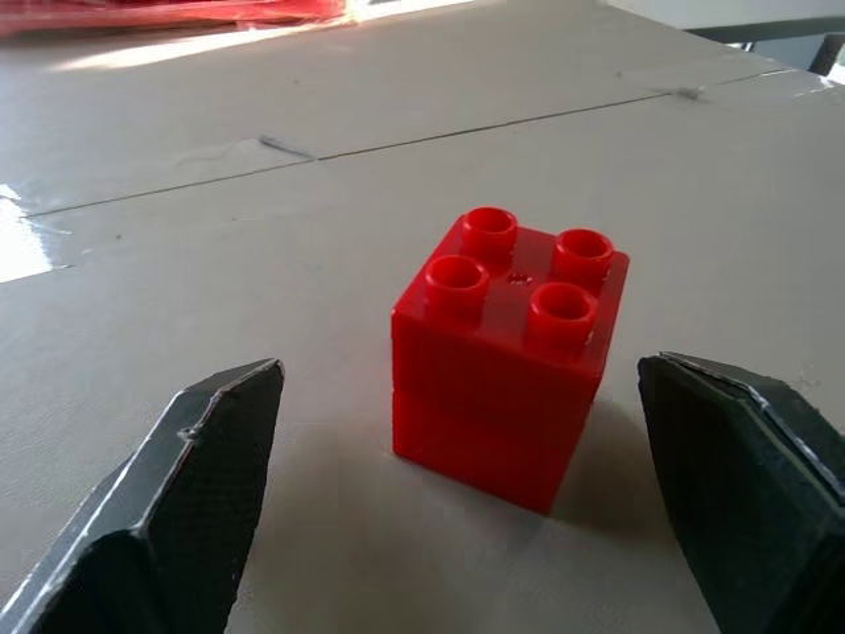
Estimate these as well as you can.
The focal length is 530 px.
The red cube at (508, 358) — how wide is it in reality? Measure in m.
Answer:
0.03 meters.
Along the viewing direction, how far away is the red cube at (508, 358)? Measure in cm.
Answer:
8 centimeters.
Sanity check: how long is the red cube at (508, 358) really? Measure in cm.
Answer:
5 centimeters.
